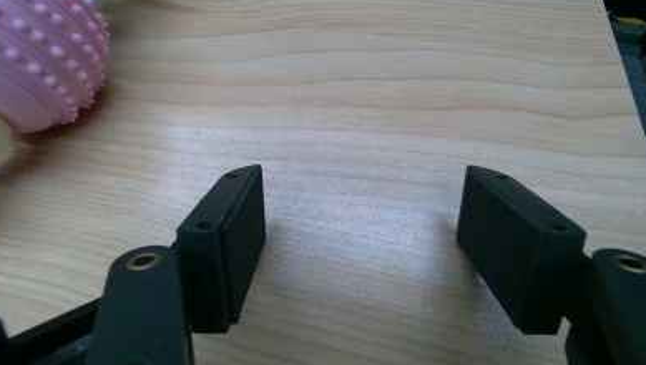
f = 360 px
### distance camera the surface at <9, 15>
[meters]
0.094

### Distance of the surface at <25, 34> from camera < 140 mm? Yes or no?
yes

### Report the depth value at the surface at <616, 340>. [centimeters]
4.7

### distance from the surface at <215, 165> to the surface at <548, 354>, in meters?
0.108

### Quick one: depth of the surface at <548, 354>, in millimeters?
88

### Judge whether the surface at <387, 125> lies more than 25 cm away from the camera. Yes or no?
no

